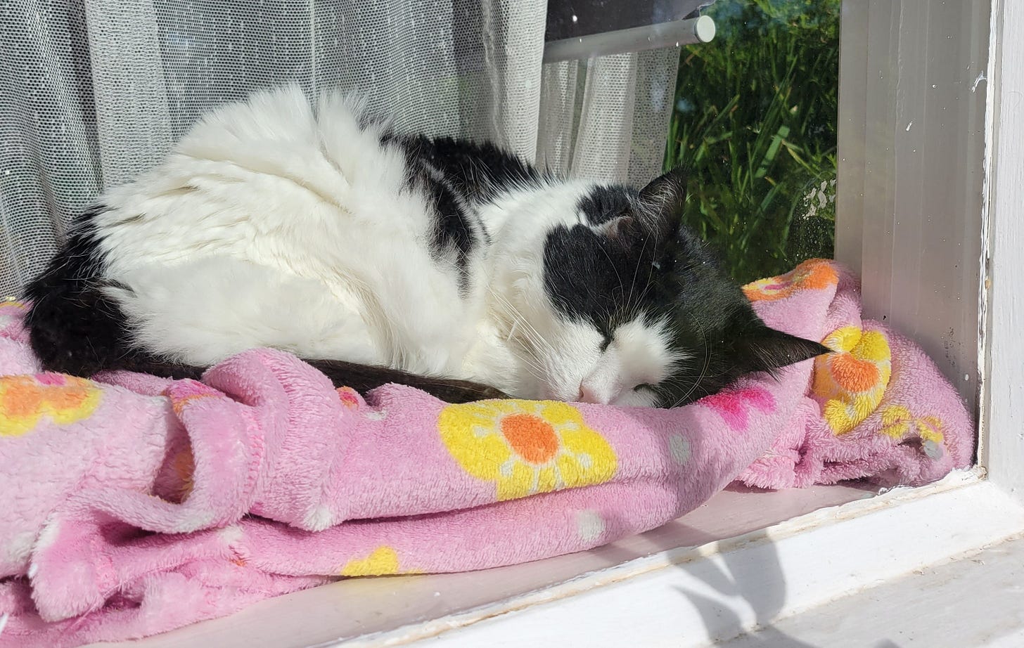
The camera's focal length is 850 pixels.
Looking through the camera, the point at (517, 385) is about 48.2 centimetres away.
In this image, the depth of the black and white cat is roughly 45.0 centimetres.
The direct distance between the black and white cat near (395, 265) and the point at (925, 60) works out to 30.4 centimetres.
From where the picture was taken, the point at (899, 466) is about 42.0 centimetres away.
The straight-line distance between the point at (1004, 360) and the point at (899, 466) is 7.9 centimetres.
The point at (1004, 360) appears at a camera distance of 43.1 centimetres.
